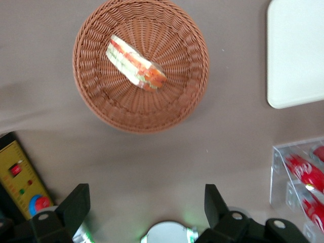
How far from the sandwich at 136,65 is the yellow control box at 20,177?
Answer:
16.5 inches.
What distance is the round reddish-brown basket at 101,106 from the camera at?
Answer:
18.4 inches.
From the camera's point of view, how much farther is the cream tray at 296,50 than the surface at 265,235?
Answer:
14.9 inches.
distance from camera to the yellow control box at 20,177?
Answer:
19.6 inches.
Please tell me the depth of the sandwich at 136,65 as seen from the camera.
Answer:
14.4 inches.
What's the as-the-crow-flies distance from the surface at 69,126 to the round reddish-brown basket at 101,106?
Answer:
5.1 inches.
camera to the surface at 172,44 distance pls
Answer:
17.5 inches.
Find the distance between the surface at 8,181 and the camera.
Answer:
18.2 inches.
